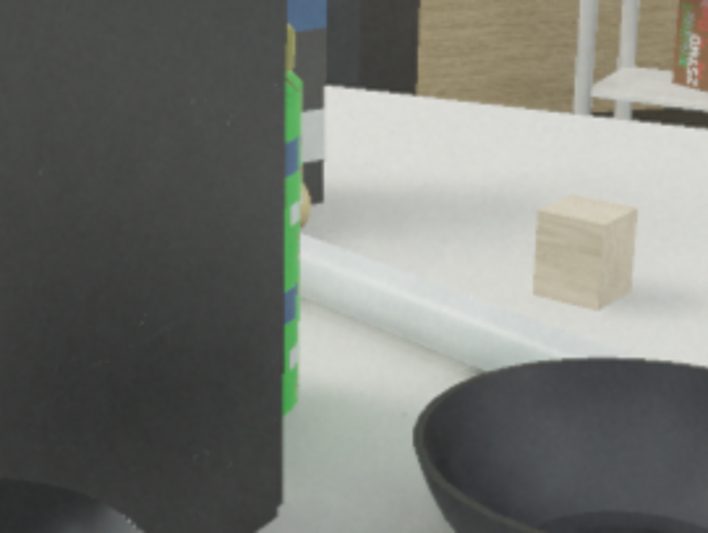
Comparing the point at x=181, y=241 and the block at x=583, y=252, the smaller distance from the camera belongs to the point at x=181, y=241.
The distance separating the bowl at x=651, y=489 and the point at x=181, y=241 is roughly 18 centimeters.
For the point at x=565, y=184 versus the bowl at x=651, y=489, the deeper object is the point at x=565, y=184.
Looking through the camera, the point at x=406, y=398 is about 64 centimeters away.
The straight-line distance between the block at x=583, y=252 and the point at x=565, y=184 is 18 centimeters.
